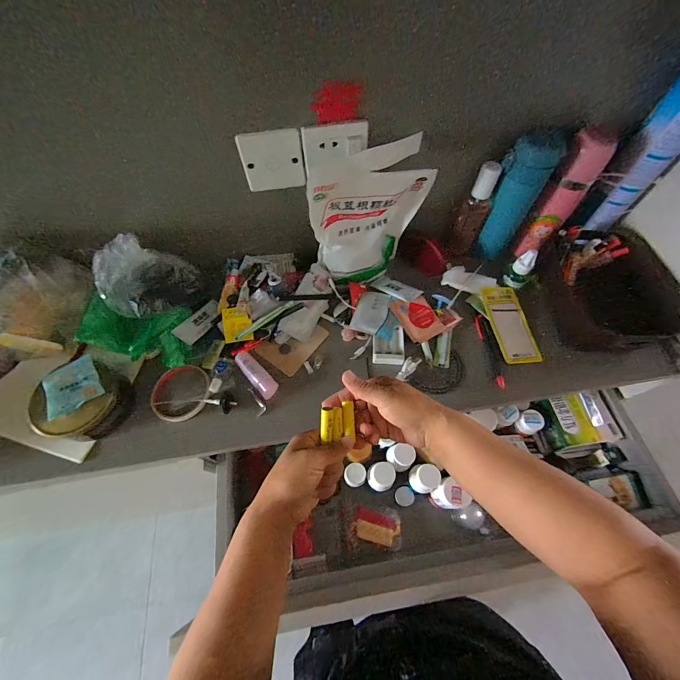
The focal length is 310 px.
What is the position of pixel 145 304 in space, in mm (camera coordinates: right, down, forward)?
(-279, -52, 449)

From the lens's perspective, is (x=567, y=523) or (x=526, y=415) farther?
(x=526, y=415)

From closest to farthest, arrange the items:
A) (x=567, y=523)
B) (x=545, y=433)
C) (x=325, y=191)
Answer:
(x=567, y=523)
(x=325, y=191)
(x=545, y=433)

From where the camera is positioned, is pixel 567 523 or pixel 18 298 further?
pixel 18 298

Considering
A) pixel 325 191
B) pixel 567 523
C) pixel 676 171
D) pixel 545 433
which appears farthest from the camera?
pixel 545 433

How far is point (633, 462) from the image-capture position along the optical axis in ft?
1.84

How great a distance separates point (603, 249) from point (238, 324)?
2.019ft

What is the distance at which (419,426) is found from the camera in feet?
1.13

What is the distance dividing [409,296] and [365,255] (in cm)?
10.1

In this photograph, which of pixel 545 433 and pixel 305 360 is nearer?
pixel 305 360

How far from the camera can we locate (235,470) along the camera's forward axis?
2.026 ft

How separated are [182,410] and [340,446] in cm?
25.8

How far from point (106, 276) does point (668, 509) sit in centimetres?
94.4

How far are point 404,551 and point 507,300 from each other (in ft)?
1.54

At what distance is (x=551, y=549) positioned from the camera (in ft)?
0.95

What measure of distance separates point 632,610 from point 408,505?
36.9cm

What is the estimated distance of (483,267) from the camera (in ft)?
1.90

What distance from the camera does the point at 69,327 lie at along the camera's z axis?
0.48 meters

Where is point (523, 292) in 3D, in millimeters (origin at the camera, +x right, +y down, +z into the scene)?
(346, -89, 588)

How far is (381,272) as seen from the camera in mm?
577

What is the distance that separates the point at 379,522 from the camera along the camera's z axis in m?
0.57

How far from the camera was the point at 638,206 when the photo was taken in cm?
53.7

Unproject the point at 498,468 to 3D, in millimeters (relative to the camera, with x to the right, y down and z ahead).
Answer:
(157, 128, 311)
